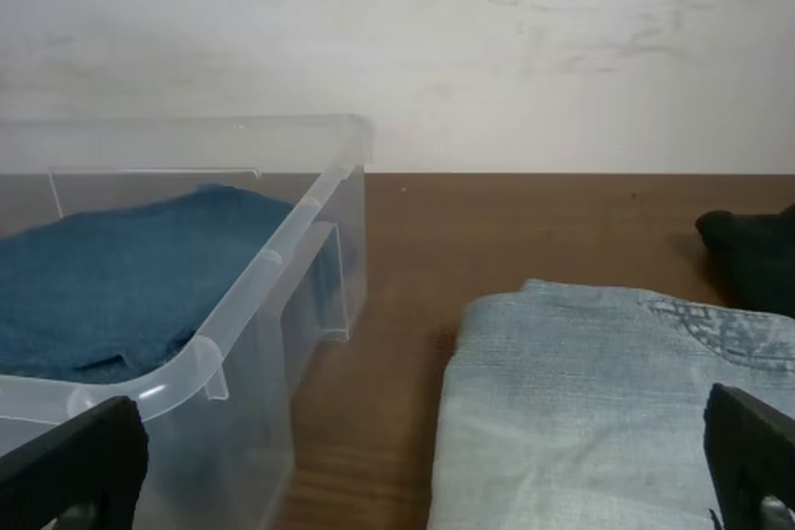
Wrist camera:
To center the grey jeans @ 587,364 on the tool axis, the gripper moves 0.092 metres to the right and 0.106 metres down.
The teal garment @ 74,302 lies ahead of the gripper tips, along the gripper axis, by 0.212 metres.
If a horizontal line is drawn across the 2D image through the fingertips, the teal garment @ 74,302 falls above it.
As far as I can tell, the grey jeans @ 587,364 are 0.273 metres from the camera.
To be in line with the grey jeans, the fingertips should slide 0.092 metres to the right.
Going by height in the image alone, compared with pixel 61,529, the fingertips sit higher.
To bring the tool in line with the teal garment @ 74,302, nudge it left.
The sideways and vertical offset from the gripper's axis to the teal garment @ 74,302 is 0.205 metres to the left and 0.111 metres down.
